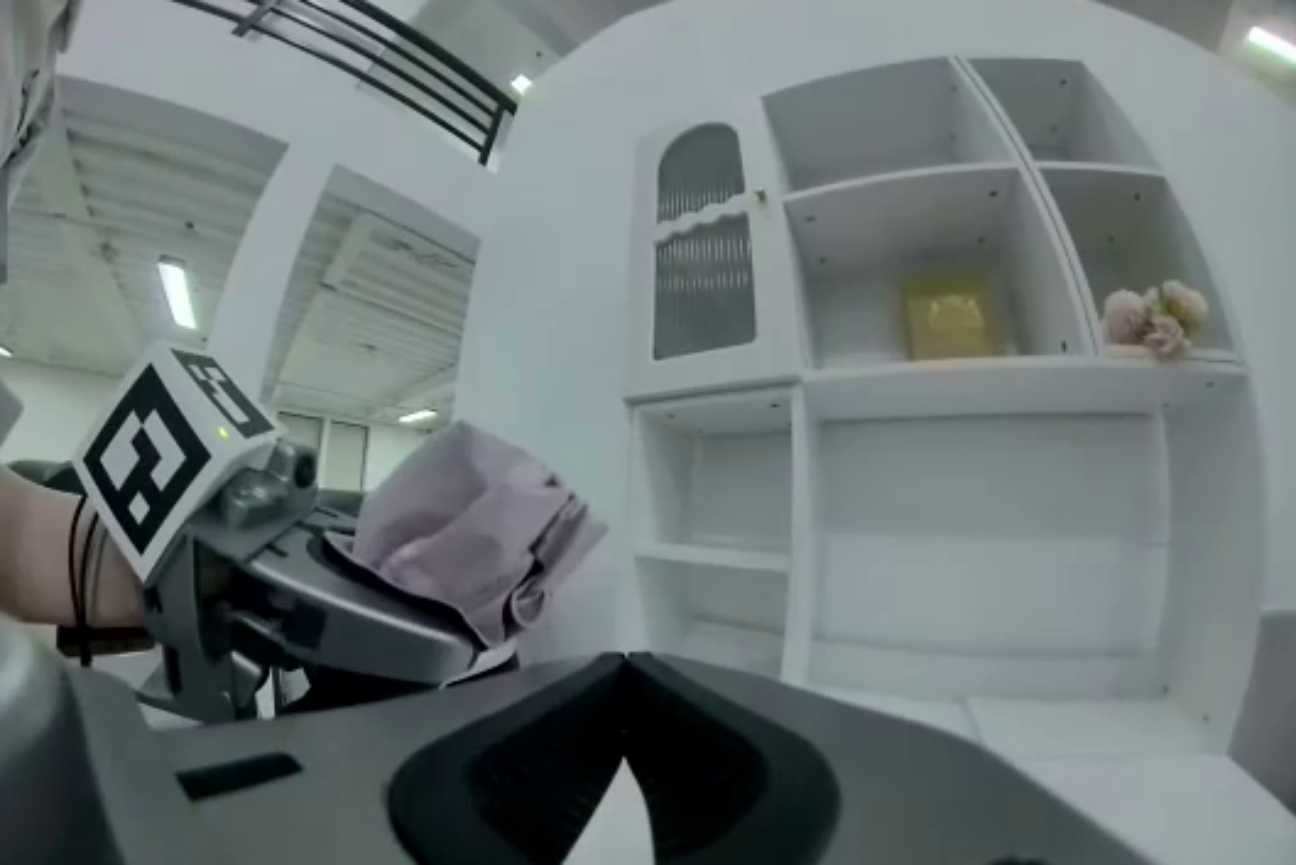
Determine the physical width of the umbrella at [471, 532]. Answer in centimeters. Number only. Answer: 8.3
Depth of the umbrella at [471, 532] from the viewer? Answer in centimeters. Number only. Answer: 13.5
